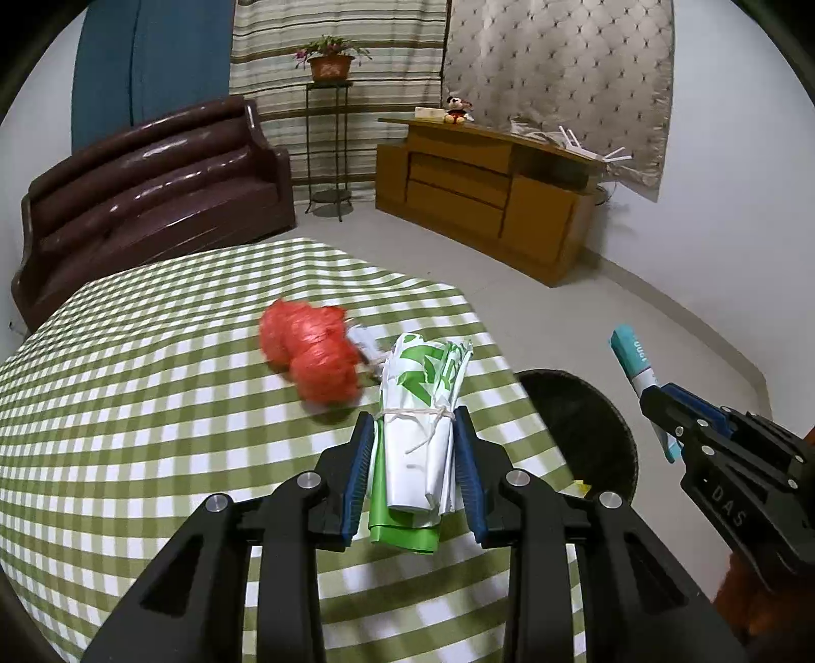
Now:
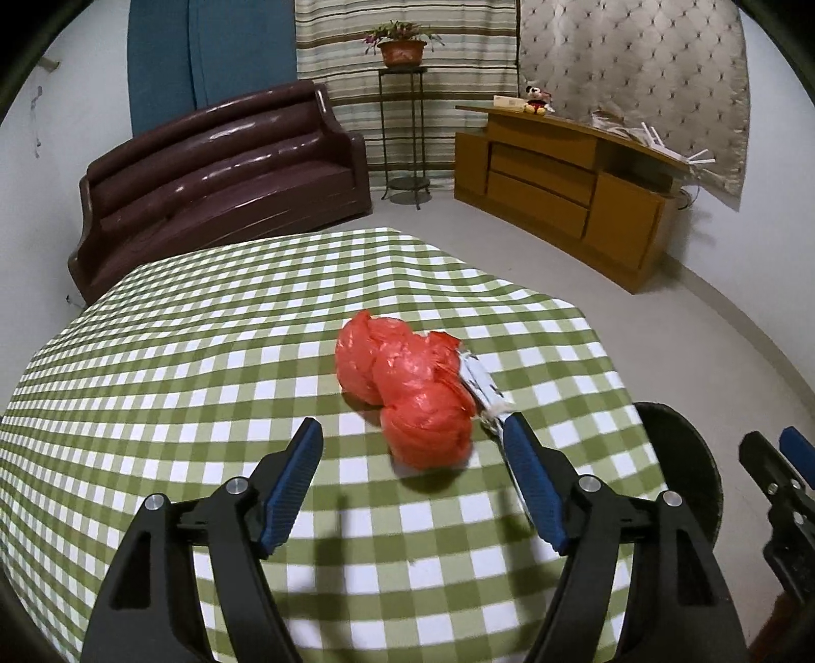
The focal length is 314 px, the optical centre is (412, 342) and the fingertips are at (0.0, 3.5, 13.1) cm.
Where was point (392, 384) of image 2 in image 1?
[295, 341]
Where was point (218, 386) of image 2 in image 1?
[170, 368]
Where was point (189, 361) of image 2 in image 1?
[145, 353]
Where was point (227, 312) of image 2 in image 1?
[172, 315]
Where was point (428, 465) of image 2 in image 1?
[326, 400]
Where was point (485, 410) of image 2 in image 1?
[369, 363]
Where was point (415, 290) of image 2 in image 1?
[322, 286]
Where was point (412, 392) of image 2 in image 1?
[309, 345]
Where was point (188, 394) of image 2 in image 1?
[145, 378]
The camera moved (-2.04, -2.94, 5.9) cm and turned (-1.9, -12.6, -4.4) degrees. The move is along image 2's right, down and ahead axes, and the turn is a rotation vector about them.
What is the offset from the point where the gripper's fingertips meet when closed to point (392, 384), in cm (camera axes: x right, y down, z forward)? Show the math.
In image 1: (295, 341)
Lens distortion: small
With the camera's turn undone = (295, 341) rotated by (1.9, 12.6, 4.4) degrees = (369, 325)
Parallax in y = 325 - 384 = -59 px
Pixels from centre = 325 - 342 = -17 px
Depth = (focal length * move down - pixels from centre * move ahead) / parallax = (314 * (-2.94) - (-17) * 5.9) / (-59) = (-923.16 - (-100.3)) / (-59) = -822.86 / (-59) = 13.9 cm
Right of the camera = (x - centre x) * depth / focal length = (392 - 412) * 13.9 / 314 = -0.9 cm
Down from the camera = (y - centre y) * depth / focal length = (384 - 342) * 13.9 / 314 = 1.9 cm
Offset = (right, down, depth) - fingertips = (-0.9, 1.9, 13.9) - (0.0, 3.5, 13.1) = (-0.9, -1.6, 0.8) cm
Would closing now pinch that exact spot? maybe
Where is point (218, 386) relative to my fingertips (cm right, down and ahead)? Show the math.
In image 1: (170, 368)
Lens distortion: too large to triangulate
Depth ~ 18.6 cm
Right of the camera ~ -13.4 cm
Down from the camera ~ 3.0 cm
Offset = (right, down, depth) - fingertips = (-13.4, 3.0, 18.6) - (0.0, 3.5, 13.1) = (-13.4, -0.5, 5.5) cm
Would closing now pinch that exact spot? no
